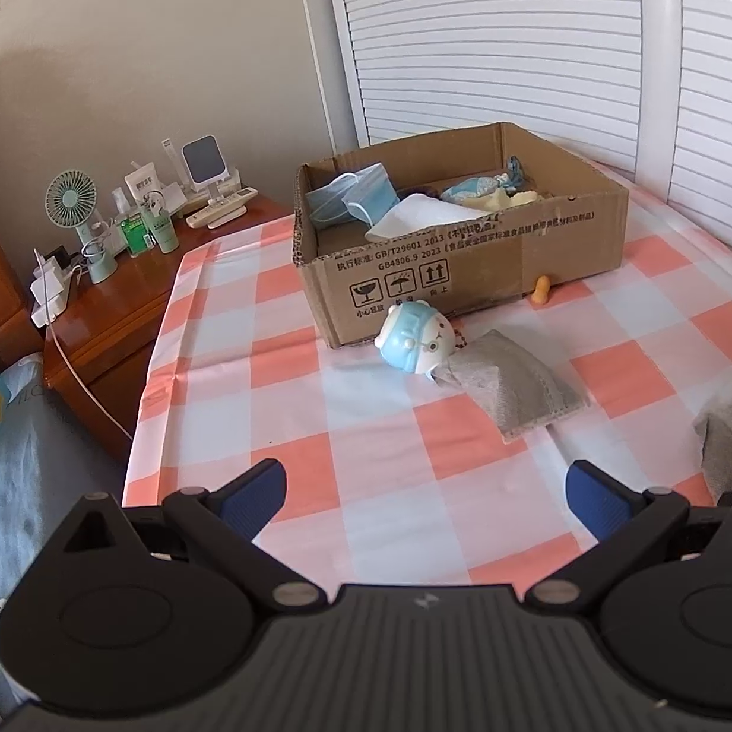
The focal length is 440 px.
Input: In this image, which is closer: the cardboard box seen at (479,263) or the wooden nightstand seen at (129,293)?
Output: the cardboard box
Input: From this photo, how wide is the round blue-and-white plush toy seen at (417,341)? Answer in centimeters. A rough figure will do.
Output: 5 centimeters
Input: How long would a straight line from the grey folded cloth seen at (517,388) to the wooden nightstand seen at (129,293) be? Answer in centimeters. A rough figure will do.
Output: 61 centimeters
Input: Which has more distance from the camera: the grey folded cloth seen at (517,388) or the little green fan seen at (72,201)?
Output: the little green fan
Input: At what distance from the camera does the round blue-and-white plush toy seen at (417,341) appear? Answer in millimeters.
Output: 269 millimeters
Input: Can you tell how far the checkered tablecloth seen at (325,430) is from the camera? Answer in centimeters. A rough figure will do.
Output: 27 centimeters
